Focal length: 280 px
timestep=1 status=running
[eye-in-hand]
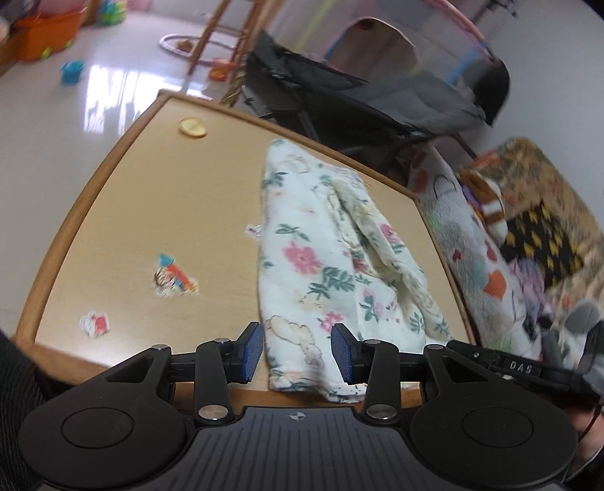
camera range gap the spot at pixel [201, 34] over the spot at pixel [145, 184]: 178.8 centimetres
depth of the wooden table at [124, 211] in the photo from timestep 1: 20.2 centimetres
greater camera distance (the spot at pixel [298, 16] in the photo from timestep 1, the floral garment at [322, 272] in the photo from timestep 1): the spot at pixel [298, 16] in the photo from timestep 1
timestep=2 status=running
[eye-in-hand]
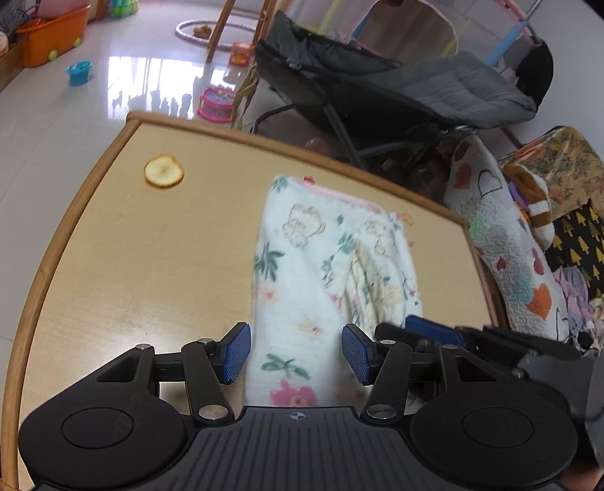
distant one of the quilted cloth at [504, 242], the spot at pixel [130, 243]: the quilted cloth at [504, 242]
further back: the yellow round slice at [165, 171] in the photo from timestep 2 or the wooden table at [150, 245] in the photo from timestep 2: the yellow round slice
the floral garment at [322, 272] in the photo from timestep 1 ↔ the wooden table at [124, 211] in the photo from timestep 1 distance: 17.4 centimetres
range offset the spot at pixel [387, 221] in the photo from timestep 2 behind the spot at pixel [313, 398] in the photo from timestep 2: 11.7 centimetres
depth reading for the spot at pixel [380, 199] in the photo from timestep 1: 44.7 centimetres
